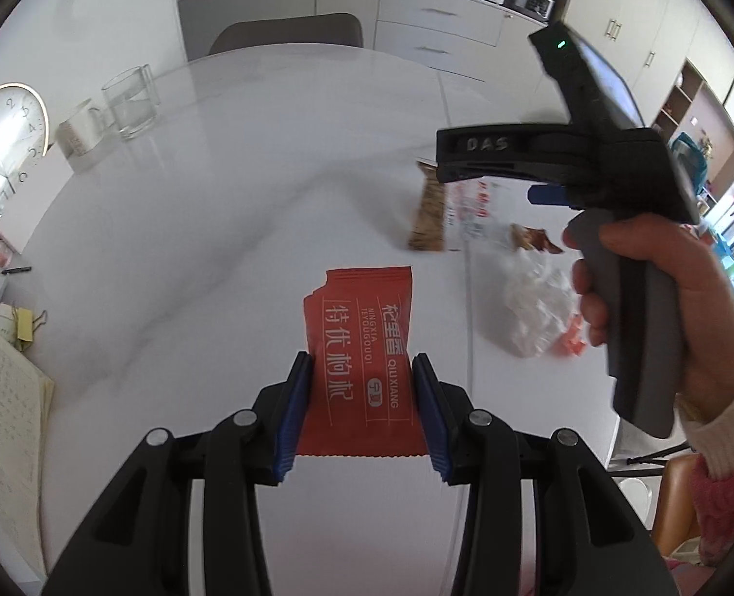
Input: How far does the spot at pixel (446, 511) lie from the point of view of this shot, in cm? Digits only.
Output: 18
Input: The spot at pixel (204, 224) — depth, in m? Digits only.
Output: 0.27
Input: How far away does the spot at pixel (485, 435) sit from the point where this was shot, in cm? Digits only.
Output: 7
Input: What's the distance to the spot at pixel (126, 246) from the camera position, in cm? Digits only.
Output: 25
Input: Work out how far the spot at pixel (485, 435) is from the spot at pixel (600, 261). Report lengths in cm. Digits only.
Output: 12
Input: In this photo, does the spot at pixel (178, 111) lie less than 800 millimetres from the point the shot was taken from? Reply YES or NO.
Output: YES.
